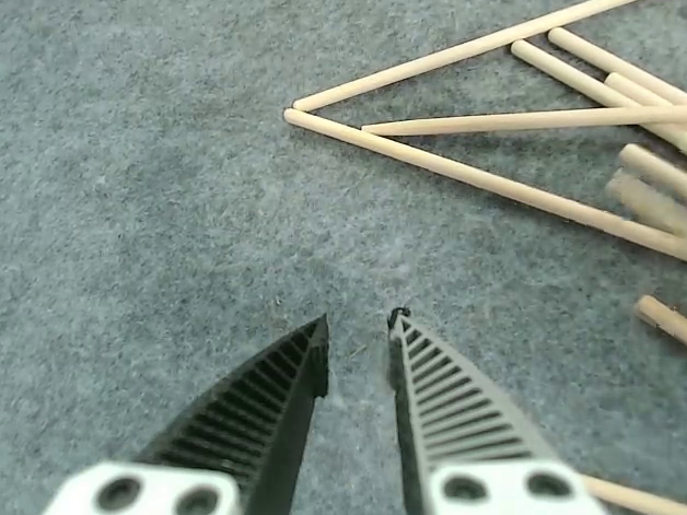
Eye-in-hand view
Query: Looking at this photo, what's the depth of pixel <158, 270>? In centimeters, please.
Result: 19.7
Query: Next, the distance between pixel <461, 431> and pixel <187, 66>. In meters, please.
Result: 0.203
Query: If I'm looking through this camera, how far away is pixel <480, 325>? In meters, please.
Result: 0.163
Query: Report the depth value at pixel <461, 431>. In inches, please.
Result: 3.5
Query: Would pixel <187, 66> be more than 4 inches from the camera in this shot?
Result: yes
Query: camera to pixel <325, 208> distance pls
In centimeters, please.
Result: 18.8
